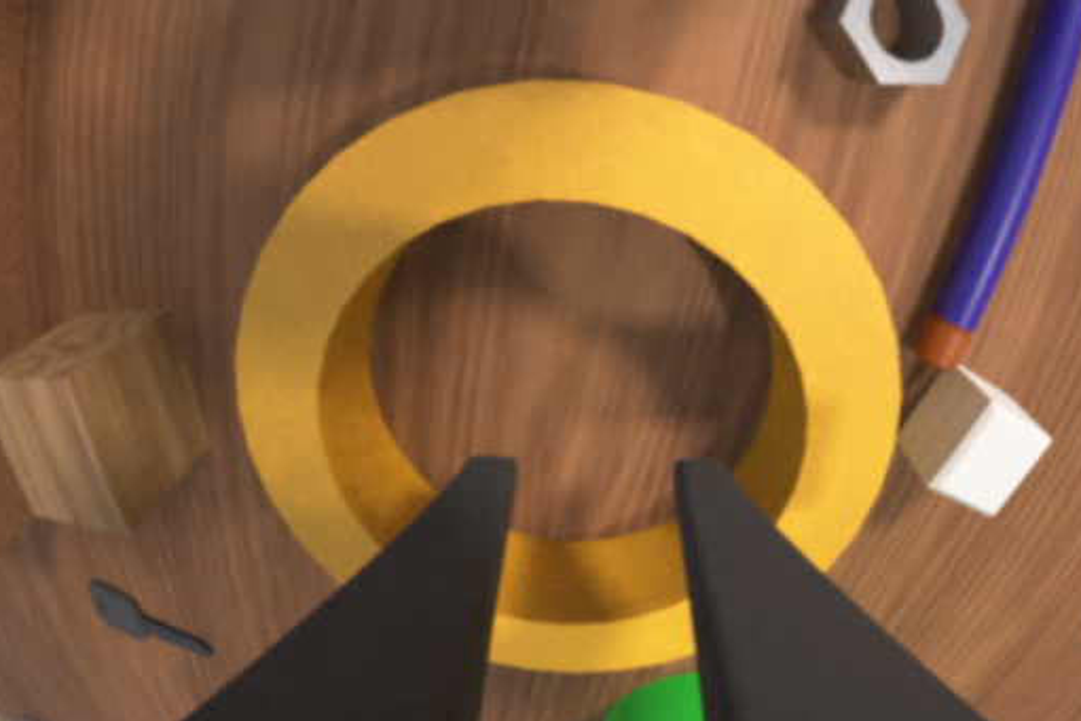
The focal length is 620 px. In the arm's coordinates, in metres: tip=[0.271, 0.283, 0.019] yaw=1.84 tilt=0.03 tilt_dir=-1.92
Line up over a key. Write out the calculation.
Key: pixel (138, 620)
Going straight down, the gripper lands at: (599, 390)
Error right in the image ≈ -0.149 m
Error up in the image ≈ -0.088 m
Image right, in the arm's axes = (cos(yaw), sin(yaw)) = (cos(1.84), sin(1.84)) = (-0.266, 0.964)
Image up, in the arm's axes = (-sin(yaw), cos(yaw)) = (-0.964, -0.266)
Move = error right × image right + error up × image up = -0.149 × (-0.266, 0.964) + (-0.088) × (-0.964, -0.266) = (0.124, -0.120) m
New position = tip + move = (0.271, 0.283) + (0.124, -0.120) = (0.395, 0.163) m
Length of the move = √(0.124² + (-0.120)²) = 0.173 m
Lined up before the move (within 0.02 m)? 0.173 ≥ 0.02, so no
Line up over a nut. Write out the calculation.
Nut: pixel (927, 45)
Going straight down, the gripper lands at: (599, 390)
Error right in the image ≈ 0.051 m
Error up in the image ≈ 0.066 m
Image right, in the arm's axes = (cos(yaw), sin(yaw)) = (cos(1.84), sin(1.84)) = (-0.266, 0.964)
Image up, in the arm's axes = (-sin(yaw), cos(yaw)) = (-0.964, -0.266)
Move = error right × image right + error up × image up = 0.051 × (-0.266, 0.964) + 0.066 × (-0.964, -0.266) = (-0.077, 0.032) m
New position = tip + move = (0.271, 0.283) + (-0.077, 0.032) = (0.194, 0.315) m
Length of the move = √((-0.077)² + 0.032²) = 0.083 m
Lined up before the move (within 0.02 m)? 0.083 ≥ 0.02, so no
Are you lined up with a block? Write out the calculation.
Block: pixel (972, 440)
Going straight down, the gripper lands at: (599, 390)
Error right in the image ≈ 0.066 m
Error up in the image ≈ 0.002 m
Image right, in the arm's axes = (cos(yaw), sin(yaw)) = (cos(1.84), sin(1.84)) = (-0.266, 0.964)
Image up, in the arm's axes = (-sin(yaw), cos(yaw)) = (-0.964, -0.266)
Move = error right × image right + error up × image up = 0.066 × (-0.266, 0.964) + 0.002 × (-0.964, -0.266) = (-0.019, 0.063) m
New position = tip + move = (0.271, 0.283) + (-0.019, 0.063) = (0.252, 0.346) m
Length of the move = √((-0.019)² + 0.063²) = 0.066 m
Lined up (within 0.02 m)? 0.066 ≥ 0.02, so no
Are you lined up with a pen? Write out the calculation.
Pen: pixel (1008, 182)
Going straight down, the gripper lands at: (599, 390)
Error right in the image ≈ 0.069 m
Error up in the image ≈ 0.045 m
Image right, in the arm's axes = (cos(yaw), sin(yaw)) = (cos(1.84), sin(1.84)) = (-0.266, 0.964)
Image up, in the arm's axes = (-sin(yaw), cos(yaw)) = (-0.964, -0.266)
Move = error right × image right + error up × image up = 0.069 × (-0.266, 0.964) + 0.045 × (-0.964, -0.266) = (-0.062, 0.055) m
New position = tip + move = (0.271, 0.283) + (-0.062, 0.055) = (0.209, 0.338) m
Length of the move = √((-0.062)² + 0.055²) = 0.083 m
Lined up (within 0.02 m)? 0.083 ≥ 0.02, so no
